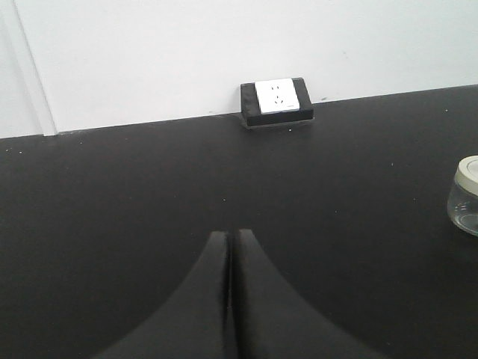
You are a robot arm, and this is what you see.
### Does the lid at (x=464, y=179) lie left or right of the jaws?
Easy: right.

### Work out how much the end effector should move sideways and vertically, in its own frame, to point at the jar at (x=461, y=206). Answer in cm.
Move 29 cm to the right and 14 cm down.

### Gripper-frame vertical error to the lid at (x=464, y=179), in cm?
Move the gripper 11 cm down.

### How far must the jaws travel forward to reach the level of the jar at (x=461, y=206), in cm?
30 cm from the fingertips.

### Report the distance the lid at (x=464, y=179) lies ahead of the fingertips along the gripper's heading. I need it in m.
It's 0.29 m.

